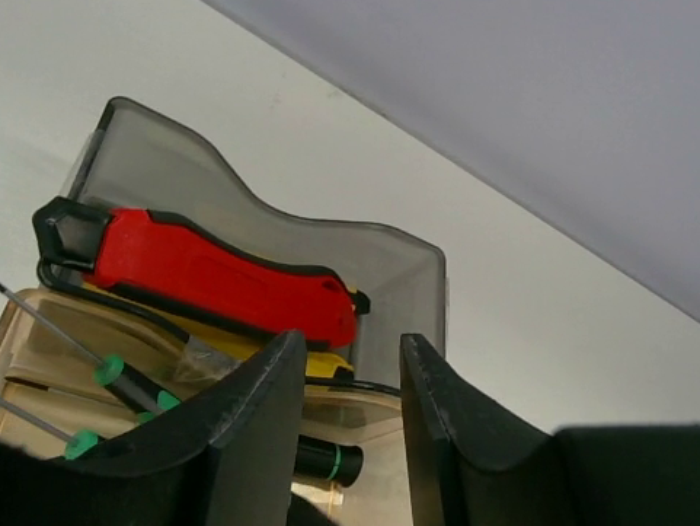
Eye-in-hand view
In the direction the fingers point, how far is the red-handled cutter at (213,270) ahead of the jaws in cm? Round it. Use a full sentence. Measured along the approach axis, the fingertips are short of the red-handled cutter at (213,270) by 5cm.
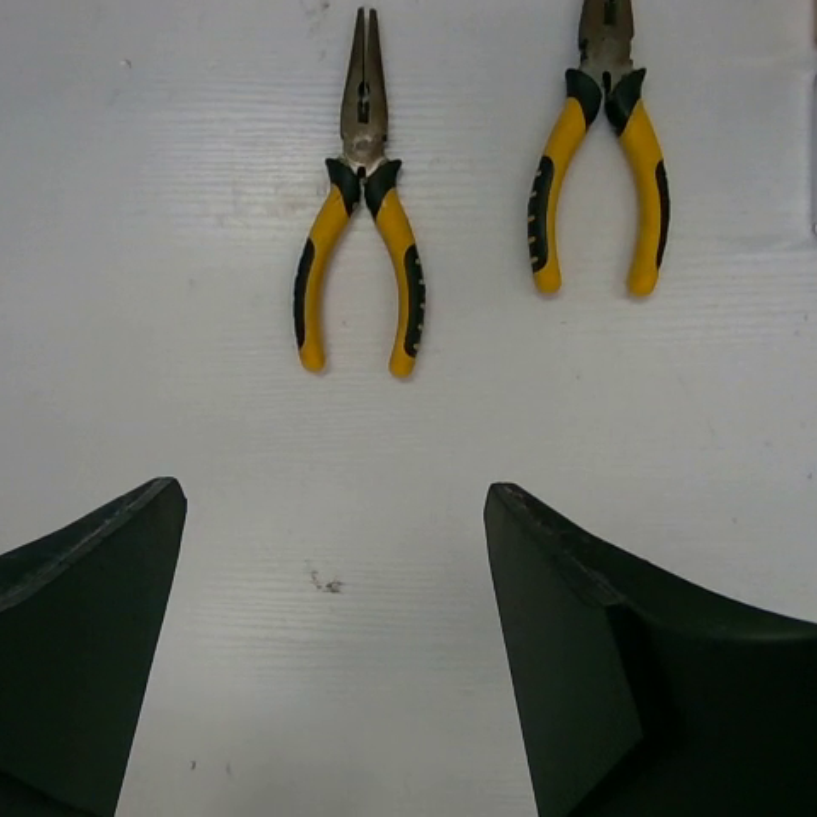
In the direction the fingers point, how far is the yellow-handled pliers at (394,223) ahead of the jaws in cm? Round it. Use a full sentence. Measured along the approach axis, the fingertips are short of the yellow-handled pliers at (394,223) by 17cm.
